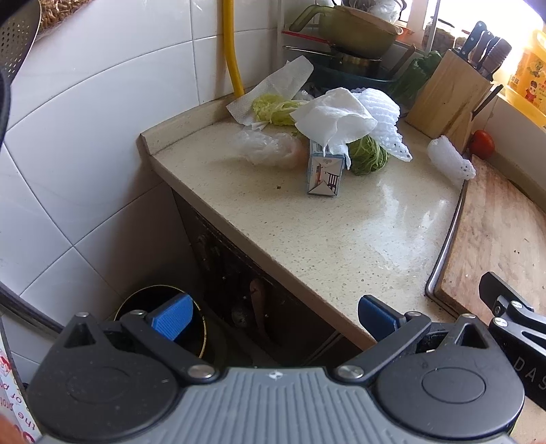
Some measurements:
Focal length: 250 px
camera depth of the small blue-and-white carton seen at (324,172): 12.2 in.
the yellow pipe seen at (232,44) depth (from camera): 14.0 in.
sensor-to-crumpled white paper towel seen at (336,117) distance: 10.1 in.
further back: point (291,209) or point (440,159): Point (440,159).
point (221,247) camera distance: 16.2 in.
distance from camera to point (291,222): 12.2 in.
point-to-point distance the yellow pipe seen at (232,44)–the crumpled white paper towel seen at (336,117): 10.6 in.
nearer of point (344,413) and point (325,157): Point (344,413).
